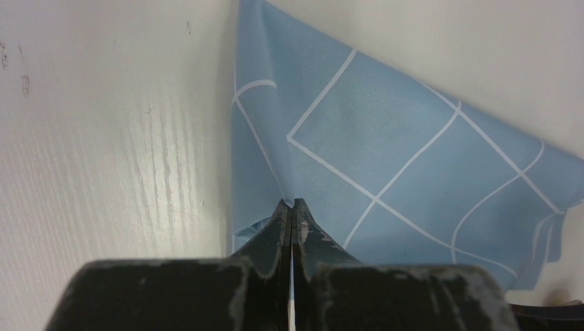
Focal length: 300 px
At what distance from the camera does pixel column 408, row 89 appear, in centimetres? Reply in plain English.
20 cm.
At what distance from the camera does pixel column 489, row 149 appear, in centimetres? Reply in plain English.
23 cm.
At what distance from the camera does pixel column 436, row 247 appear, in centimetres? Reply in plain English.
24 cm.
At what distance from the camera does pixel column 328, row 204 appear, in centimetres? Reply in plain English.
21 cm.
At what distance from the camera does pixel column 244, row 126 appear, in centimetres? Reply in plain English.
17 cm.
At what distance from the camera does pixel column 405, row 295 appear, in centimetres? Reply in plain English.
3 cm.
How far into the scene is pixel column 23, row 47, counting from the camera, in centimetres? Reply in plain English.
It's about 15 cm away.
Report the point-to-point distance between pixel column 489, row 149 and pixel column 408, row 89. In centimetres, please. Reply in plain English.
Somewhere around 9 cm.
